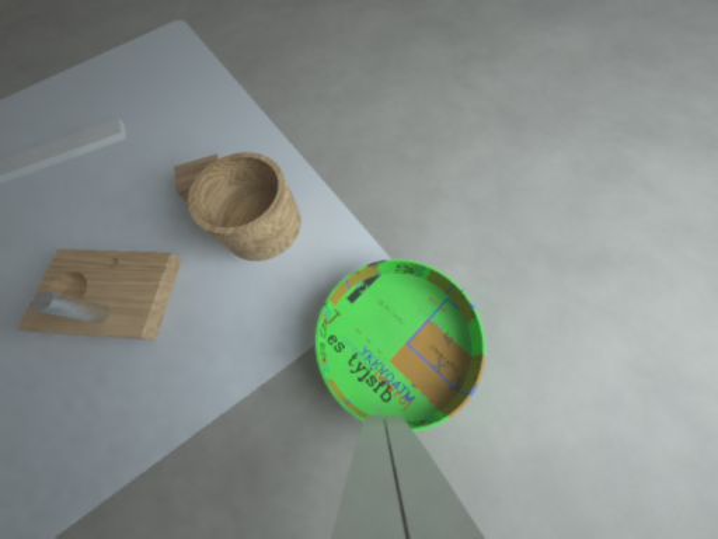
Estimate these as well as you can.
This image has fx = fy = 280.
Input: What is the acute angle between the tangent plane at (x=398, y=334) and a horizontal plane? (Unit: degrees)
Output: 0
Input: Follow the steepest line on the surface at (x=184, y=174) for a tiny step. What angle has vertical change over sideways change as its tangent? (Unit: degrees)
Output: 0
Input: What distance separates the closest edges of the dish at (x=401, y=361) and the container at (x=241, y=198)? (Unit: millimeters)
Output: 56
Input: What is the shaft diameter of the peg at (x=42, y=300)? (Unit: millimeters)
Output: 12
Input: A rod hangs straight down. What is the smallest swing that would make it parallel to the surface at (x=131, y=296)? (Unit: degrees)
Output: 90
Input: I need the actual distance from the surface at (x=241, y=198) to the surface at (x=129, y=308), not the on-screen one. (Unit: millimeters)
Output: 109
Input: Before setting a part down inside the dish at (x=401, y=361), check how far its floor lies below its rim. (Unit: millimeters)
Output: 19
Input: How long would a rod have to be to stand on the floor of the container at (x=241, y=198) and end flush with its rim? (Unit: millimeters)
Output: 36
